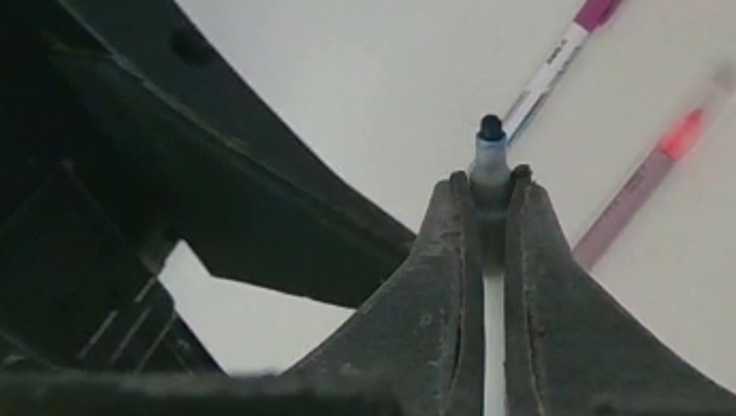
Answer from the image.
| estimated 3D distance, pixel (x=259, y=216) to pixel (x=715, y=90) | 28 cm |
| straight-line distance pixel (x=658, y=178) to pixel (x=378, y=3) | 19 cm |
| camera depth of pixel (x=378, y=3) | 51 cm |
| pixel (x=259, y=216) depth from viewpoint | 19 cm |
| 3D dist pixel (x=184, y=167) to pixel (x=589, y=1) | 30 cm |
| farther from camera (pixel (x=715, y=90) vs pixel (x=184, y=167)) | Pixel (x=715, y=90) |
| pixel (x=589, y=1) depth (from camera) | 43 cm |
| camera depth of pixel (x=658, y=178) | 41 cm |
